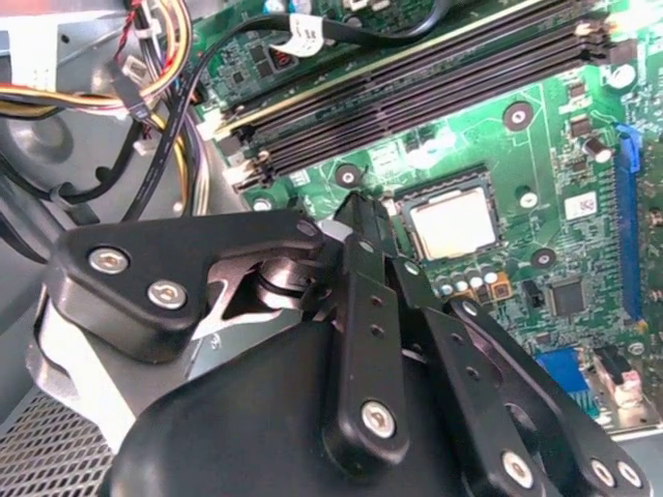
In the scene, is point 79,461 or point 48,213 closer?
point 79,461

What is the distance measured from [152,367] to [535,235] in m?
0.185

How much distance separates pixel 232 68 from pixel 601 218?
0.180 m

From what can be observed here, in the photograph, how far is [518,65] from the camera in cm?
15.4

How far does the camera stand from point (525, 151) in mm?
177

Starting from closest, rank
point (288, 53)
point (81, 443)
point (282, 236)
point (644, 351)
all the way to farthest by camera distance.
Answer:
point (282, 236)
point (81, 443)
point (288, 53)
point (644, 351)

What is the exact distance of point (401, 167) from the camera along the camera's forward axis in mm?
185

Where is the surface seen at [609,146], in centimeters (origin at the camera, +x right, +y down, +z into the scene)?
(12.0, -4.3, 17.4)

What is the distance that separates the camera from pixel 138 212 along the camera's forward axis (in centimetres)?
18.3

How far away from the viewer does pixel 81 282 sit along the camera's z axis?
0.219 ft

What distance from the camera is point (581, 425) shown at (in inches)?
3.56

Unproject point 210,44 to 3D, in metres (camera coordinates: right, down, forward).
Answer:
(-0.048, -0.080, 0.162)

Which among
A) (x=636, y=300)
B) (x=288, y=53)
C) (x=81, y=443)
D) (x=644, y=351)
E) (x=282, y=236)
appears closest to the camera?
(x=282, y=236)

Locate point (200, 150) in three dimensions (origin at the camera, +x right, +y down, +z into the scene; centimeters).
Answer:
(-5.8, -4.3, 18.2)

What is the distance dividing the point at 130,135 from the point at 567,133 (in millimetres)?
195

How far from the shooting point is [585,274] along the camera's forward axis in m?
0.209

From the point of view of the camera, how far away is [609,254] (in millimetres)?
202

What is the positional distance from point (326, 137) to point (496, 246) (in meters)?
0.098

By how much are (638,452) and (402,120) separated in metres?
0.203

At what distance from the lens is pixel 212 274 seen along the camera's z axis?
0.296ft

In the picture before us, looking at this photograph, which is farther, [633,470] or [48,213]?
[48,213]

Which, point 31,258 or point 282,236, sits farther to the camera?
point 31,258

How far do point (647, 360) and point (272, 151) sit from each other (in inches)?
8.89
